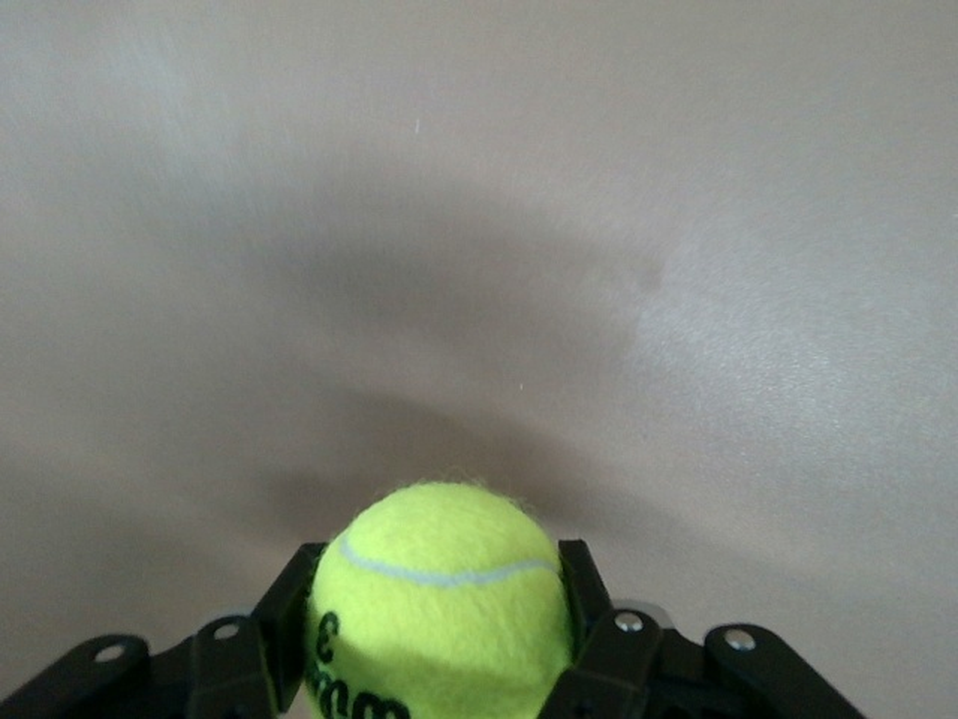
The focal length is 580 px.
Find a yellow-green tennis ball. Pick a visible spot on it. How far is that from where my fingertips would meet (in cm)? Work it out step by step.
Where the fingertips would meet: at (444, 572), depth ≈ 16.4 cm
Yellow-green tennis ball: at (437, 620), depth ≈ 10.8 cm
Ahead = object depth − fingertip depth = 10.8 − 16.4 = -5.6 cm
Right of the fingertips ≈ 0.2 cm
Down from the fingertips ≈ -1.1 cm
Distance = √(ahead² + right² + down²) = √((-5.6)² + 0.2² + (-1.1)²) = 5.7 cm
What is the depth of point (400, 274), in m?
0.201
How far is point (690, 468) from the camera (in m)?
0.195
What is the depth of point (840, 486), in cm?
18.9
